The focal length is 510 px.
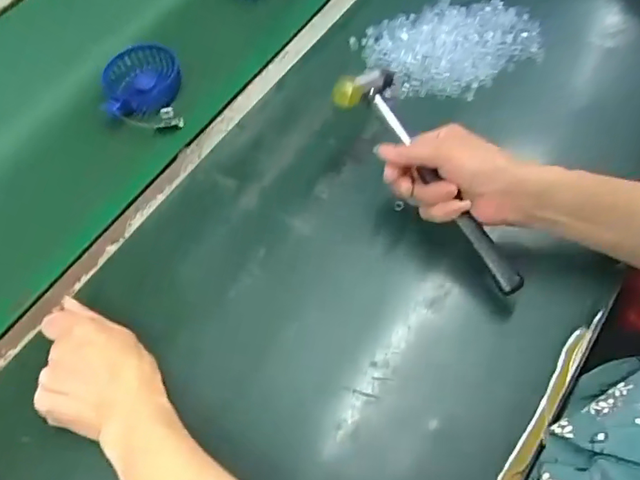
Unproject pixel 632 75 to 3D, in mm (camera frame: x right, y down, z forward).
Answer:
(367, -194, 605)

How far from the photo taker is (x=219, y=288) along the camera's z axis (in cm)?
46.9

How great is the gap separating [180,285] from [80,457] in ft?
0.527

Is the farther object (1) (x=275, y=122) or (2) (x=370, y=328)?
(1) (x=275, y=122)

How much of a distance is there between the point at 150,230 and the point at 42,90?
0.678 m

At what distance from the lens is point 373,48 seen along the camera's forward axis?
60.9cm

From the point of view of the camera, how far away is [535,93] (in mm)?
602

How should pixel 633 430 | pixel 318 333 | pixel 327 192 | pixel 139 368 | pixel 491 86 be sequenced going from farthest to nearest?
pixel 491 86 > pixel 327 192 > pixel 318 333 > pixel 139 368 > pixel 633 430

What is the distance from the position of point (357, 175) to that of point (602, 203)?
223 millimetres

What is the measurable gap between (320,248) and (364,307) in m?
0.070

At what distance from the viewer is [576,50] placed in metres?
0.595

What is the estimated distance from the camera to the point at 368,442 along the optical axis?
1.466ft

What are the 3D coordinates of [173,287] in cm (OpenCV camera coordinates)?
(-13.2, 4.3, 46.6)

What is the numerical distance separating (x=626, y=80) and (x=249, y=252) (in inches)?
19.14

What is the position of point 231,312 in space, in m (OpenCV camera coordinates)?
(-0.079, 0.065, 0.461)

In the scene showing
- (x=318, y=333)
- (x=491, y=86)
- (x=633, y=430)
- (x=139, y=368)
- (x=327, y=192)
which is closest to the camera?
(x=633, y=430)

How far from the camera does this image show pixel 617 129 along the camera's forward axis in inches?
24.60

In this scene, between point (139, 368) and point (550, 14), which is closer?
point (139, 368)

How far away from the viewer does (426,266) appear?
498 mm

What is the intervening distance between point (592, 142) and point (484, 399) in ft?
1.225

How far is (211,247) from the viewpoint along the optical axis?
1.612 feet

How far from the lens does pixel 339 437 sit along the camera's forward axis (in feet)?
1.469
